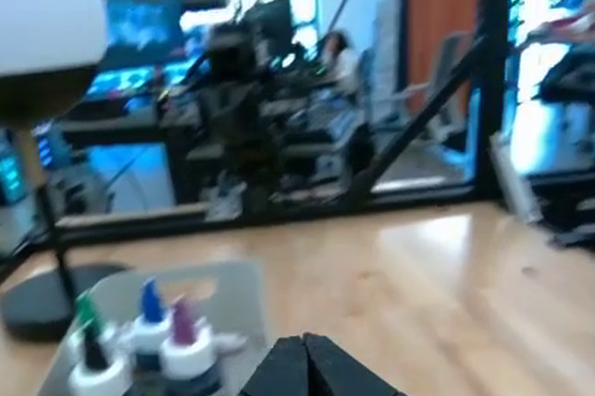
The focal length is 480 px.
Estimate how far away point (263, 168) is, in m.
0.73
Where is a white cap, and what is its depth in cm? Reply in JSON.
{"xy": [186, 361], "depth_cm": 25.3}
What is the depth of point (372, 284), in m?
0.52
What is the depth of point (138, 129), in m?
1.16
